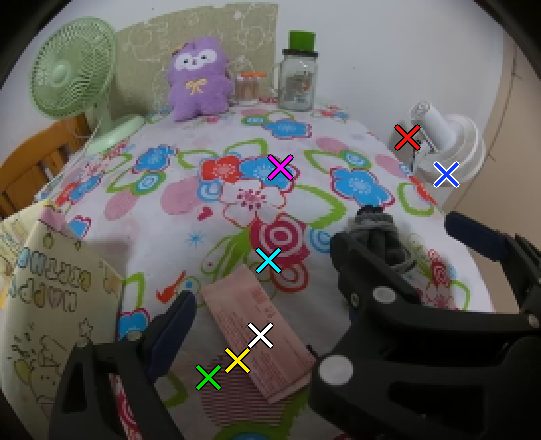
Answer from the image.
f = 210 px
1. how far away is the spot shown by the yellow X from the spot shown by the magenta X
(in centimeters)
20.9 cm
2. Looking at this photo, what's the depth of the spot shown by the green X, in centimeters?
10.6 cm
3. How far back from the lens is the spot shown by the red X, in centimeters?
60.9 cm
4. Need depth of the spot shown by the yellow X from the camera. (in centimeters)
11.5 cm
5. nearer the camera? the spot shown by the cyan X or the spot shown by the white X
The spot shown by the white X
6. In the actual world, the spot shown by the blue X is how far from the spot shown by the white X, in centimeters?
65.3 cm
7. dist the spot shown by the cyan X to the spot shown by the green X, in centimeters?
9.8 cm
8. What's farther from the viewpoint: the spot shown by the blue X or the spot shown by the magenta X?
The spot shown by the blue X
